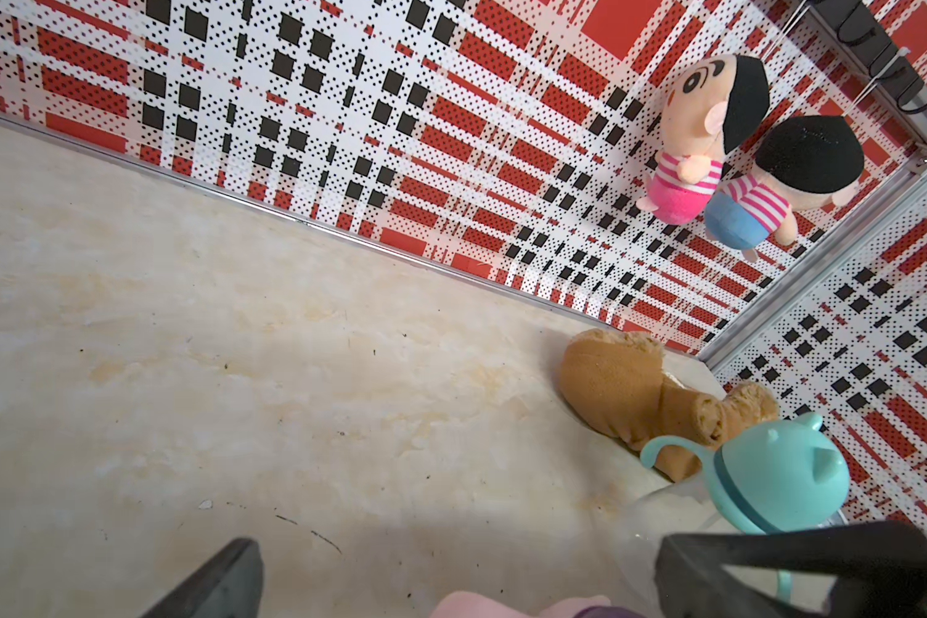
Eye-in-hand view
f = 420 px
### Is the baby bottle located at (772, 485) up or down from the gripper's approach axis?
down

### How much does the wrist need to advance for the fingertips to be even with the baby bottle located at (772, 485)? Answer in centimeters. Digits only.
13.9

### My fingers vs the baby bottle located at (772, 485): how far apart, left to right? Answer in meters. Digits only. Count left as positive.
-0.211

